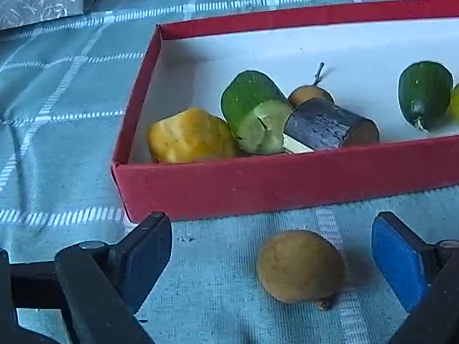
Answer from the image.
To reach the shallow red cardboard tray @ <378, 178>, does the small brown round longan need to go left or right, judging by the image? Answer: right
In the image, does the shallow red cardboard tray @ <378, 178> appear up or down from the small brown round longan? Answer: up
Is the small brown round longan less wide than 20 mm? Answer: nope
